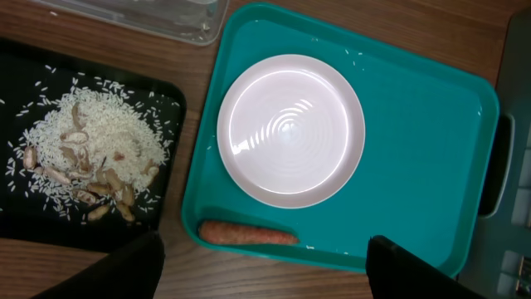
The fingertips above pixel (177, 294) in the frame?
Yes.
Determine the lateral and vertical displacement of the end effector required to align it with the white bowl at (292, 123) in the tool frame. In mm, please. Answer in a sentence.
The sideways and vertical offset from the gripper's axis to the white bowl at (292, 123) is 33 mm to the right and 48 mm down.
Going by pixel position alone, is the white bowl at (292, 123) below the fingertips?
No.
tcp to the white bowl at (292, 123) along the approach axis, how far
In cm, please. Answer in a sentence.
Only counting the approach direction, the white bowl at (292, 123) is forward of the fingertip plane by 25.5 cm.
